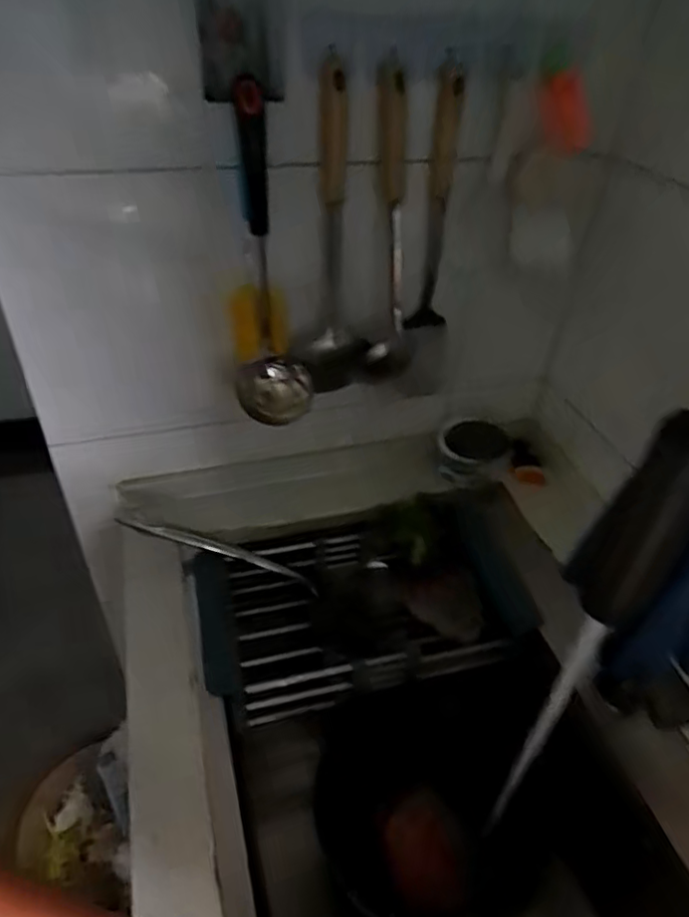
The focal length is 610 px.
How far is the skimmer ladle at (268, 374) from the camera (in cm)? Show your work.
Endpoints: (255, 79), (259, 423)
Physical size ≈ 35.6 cm
Size in pixels = √((259 - 255)² + (423 - 79)²) = 344 px
Distance = focal length × physical size / size in pixels = 610 × 35.6 / 344 = 63.1 cm
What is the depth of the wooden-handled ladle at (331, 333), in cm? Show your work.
Endpoints: (344, 66), (314, 389)
Physical size ≈ 34.7 cm
Size in pixels = √((344 - 314)² + (389 - 66)²) = 324 px
Distance = focal length × physical size / size in pixels = 610 × 34.7 / 324 = 65.3 cm
